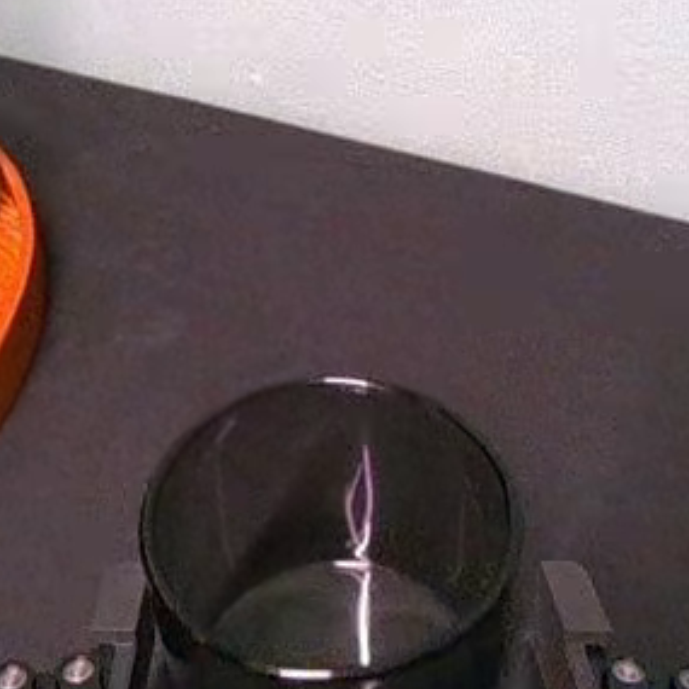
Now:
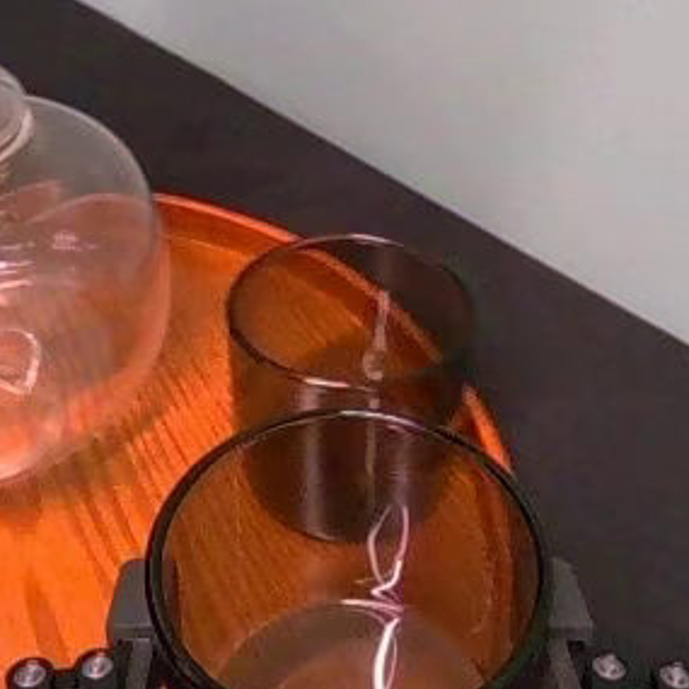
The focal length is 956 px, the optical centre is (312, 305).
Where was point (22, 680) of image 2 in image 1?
on the gripper
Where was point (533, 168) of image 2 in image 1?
[65, 1]
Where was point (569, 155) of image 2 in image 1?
out of view
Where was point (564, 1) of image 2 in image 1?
out of view
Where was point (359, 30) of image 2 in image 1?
out of view
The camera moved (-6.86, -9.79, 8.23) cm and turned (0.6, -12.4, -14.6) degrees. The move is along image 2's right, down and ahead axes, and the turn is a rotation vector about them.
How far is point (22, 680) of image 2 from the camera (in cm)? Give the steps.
In image 1: it moves with the camera, so can't triangulate
Estimated depth ~ 15.1 cm
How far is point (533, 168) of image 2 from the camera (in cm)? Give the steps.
In image 1: (65, 1)
Lens distortion: small
Without the rotation = (65, 1) rotated by (-0.6, 12.4, 14.6) degrees = (356, -6)
Shift in x = 356 - 533 = -177 px
Pixels from centre = 356 - 312 = 44 px
Depth = (focal length * move right - pixels from centre * move ahead) / shift = (956 * (-6.86) - 44 * 8.23) / (-177) = (-6558.16 - 362.12) / (-177) = -6920.28 / (-177) = 39.1 cm
